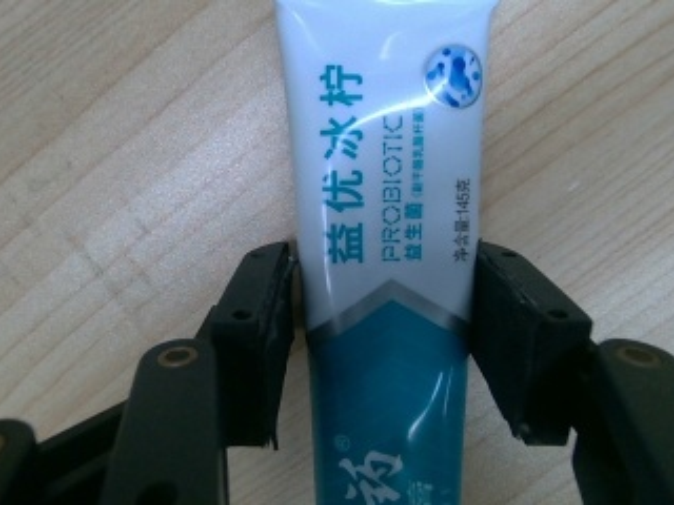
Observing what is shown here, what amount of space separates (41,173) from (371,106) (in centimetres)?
8.3

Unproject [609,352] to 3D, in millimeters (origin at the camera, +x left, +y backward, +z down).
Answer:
(-40, -67, 15)

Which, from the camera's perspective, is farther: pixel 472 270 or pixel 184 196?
pixel 184 196

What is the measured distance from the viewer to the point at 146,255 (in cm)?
11.0

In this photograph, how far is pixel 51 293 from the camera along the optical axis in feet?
0.370

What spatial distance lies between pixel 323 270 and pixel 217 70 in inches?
2.19

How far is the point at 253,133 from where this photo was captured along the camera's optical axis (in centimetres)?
10.5

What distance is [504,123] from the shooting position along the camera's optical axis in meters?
0.104

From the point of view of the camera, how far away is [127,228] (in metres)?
0.109

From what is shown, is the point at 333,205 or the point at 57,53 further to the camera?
the point at 57,53

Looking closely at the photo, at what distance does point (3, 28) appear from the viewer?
0.334ft

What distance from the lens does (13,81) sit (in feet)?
0.340

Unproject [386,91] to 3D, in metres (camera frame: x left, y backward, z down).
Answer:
(-0.008, -0.075, -0.026)

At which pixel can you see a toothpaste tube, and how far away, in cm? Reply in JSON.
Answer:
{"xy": [390, 211], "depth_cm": 7.8}

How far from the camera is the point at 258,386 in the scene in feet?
0.230

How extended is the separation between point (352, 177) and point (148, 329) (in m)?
0.070

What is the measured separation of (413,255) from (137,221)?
6.9cm

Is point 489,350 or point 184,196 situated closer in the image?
point 489,350
